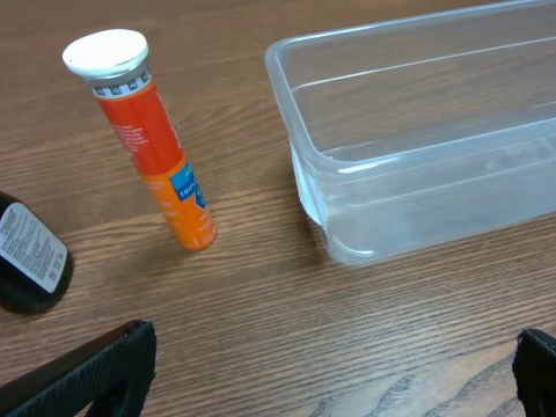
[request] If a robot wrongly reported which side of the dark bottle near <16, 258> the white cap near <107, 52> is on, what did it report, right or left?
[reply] Left.
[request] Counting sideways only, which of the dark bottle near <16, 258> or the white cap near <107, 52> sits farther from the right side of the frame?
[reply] The dark bottle.
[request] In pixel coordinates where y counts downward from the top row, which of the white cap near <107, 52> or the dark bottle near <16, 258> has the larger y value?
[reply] The dark bottle.
